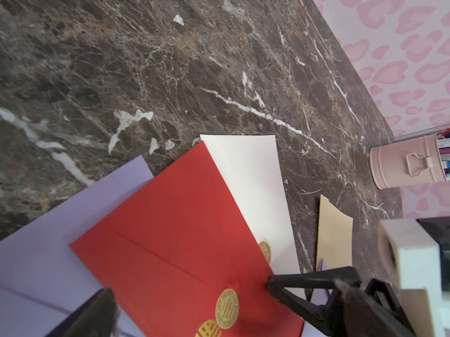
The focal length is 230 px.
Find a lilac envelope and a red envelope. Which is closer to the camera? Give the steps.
Lilac envelope: at (28, 276), depth: about 11.1 cm
Red envelope: at (173, 249), depth: about 16.2 cm
Comparison: 11.1 < 16.2
Answer: lilac envelope
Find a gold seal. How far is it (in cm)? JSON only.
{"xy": [228, 302], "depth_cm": 18.7}
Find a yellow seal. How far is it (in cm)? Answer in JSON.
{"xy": [263, 244], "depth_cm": 22.8}
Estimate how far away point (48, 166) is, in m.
0.12
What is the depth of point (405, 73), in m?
0.57
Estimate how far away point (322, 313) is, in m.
0.20
